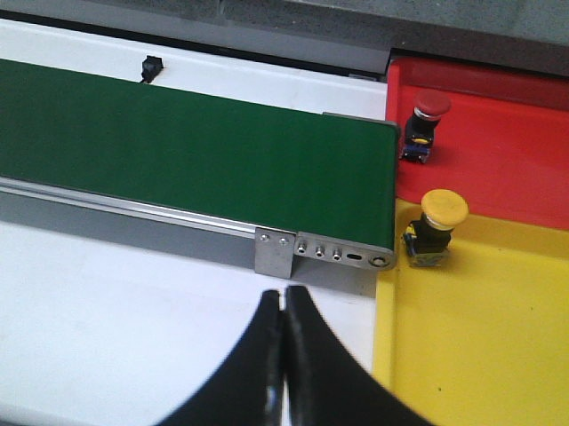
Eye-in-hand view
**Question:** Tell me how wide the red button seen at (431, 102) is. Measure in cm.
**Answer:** 3.6

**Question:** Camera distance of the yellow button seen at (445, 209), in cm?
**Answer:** 36.0

